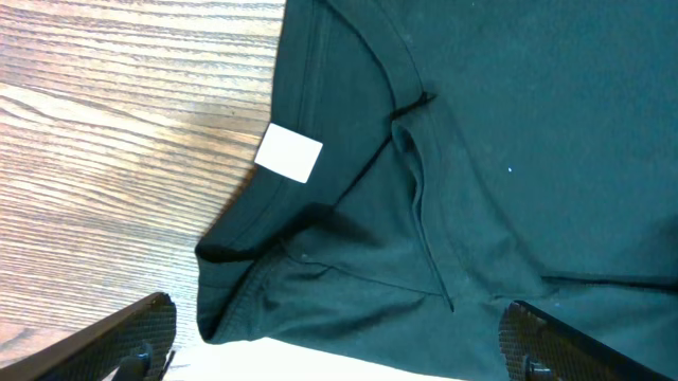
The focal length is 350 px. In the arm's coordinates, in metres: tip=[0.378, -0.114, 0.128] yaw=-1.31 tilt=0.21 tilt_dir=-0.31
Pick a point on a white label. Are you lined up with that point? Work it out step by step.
White label: at (288, 152)
Going straight down, the gripper lands at: (315, 185)
Error right in the picture ≈ -0.017 m
Error up in the picture ≈ 0.022 m
Picture right, in the arm's axes = (cos(yaw), sin(yaw)) = (cos(-1.31), sin(-1.31)) = (0.258, -0.966)
Picture up, in the arm's axes = (-sin(yaw), cos(yaw)) = (0.966, 0.258)
Move = error right × picture right + error up × picture up = -0.017 × (0.258, -0.966) + 0.022 × (0.966, 0.258) = (0.017, 0.022) m
Goal = tip + move = (0.378, -0.114) + (0.017, 0.022) = (0.395, -0.092) m
Length of the move = √(0.017² + 0.022²) = 0.028 m
Lined up (within 0.02 m)? 0.028 ≥ 0.02, so no
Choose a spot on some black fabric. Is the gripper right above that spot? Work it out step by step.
Black fabric: at (485, 199)
Going straight down, the gripper lands at: (315, 185)
Error right in the picture ≈ 0.117 m
Error up in the picture ≈ -0.012 m
Picture right, in the arm's axes = (cos(yaw), sin(yaw)) = (cos(-1.31), sin(-1.31)) = (0.258, -0.966)
Picture up, in the arm's axes = (-sin(yaw), cos(yaw)) = (0.966, 0.258)
Move = error right × picture right + error up × picture up = 0.117 × (0.258, -0.966) + (-0.012) × (0.966, 0.258) = (0.019, -0.116) m
Goal = tip + move = (0.378, -0.114) + (0.019, -0.116) = (0.397, -0.230) m
Length of the move = √(0.019² + (-0.116)²) = 0.118 m
Lined up (within 0.02 m)? 0.118 ≥ 0.02, so no
